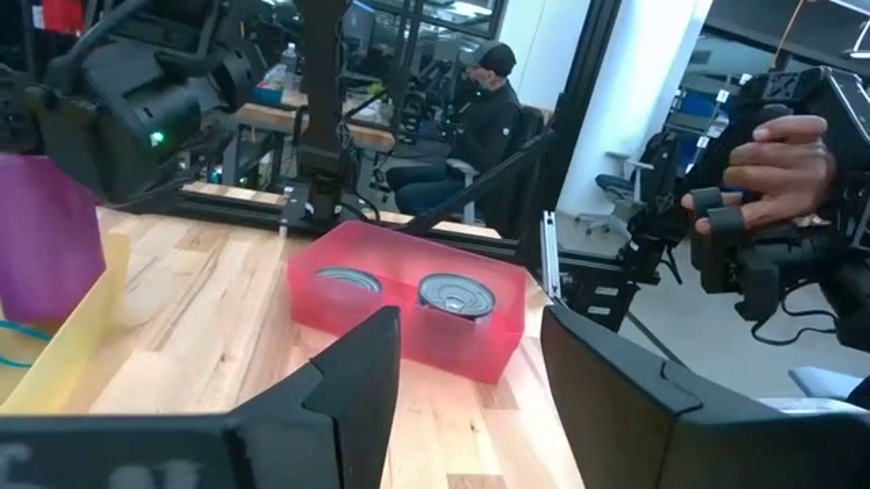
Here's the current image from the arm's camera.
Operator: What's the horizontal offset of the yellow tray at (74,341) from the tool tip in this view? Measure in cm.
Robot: Left 28.2 cm
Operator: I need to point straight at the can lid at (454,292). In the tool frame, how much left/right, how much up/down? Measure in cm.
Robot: Right 0.7 cm, down 15.4 cm
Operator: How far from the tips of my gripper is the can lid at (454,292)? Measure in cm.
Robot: 37.3 cm
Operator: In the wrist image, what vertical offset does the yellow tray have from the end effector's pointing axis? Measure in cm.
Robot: Down 12.1 cm
